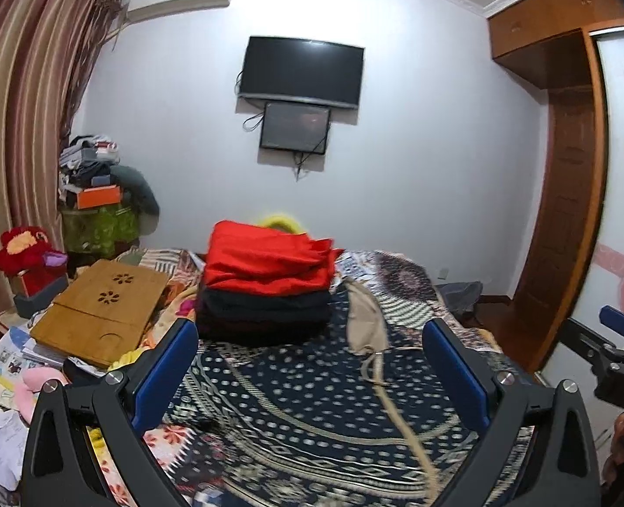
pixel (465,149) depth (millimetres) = 1607
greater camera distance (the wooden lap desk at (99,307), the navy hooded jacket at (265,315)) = wooden lap desk
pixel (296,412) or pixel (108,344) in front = pixel (296,412)
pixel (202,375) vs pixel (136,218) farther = pixel (136,218)
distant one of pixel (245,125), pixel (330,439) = pixel (245,125)
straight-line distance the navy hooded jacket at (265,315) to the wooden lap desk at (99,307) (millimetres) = 559
